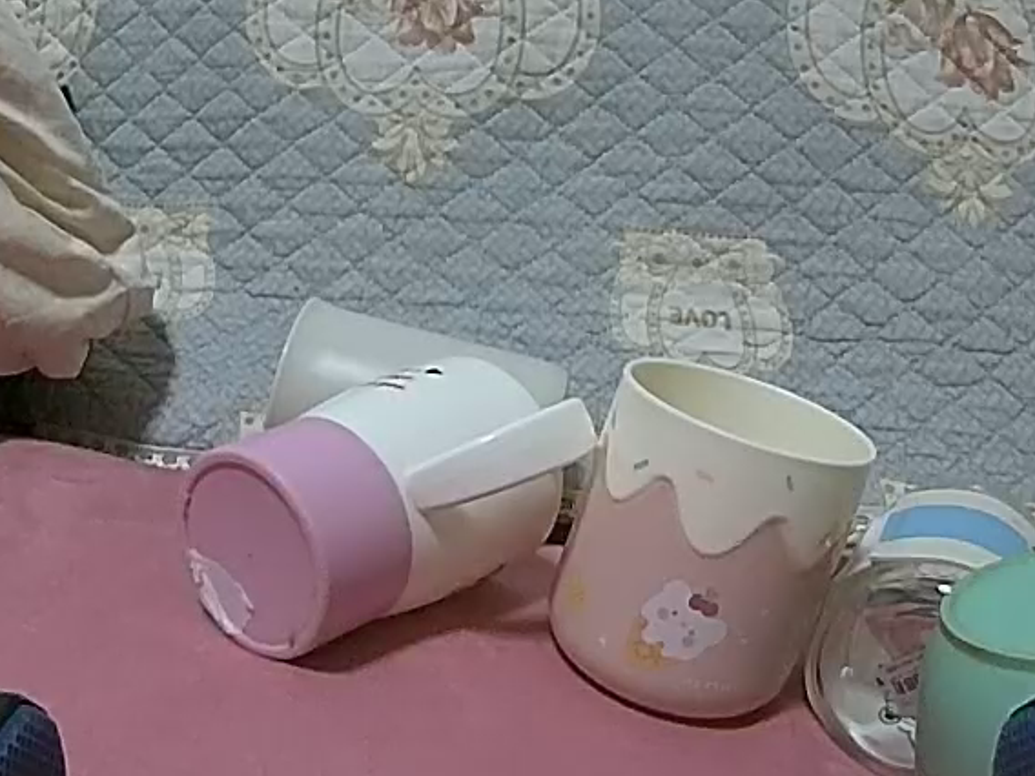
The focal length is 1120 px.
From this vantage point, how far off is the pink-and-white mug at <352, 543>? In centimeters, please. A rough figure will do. 30
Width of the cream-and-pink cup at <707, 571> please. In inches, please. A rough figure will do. 3
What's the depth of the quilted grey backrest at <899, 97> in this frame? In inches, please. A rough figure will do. 22
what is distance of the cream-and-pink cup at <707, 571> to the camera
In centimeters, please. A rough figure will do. 31
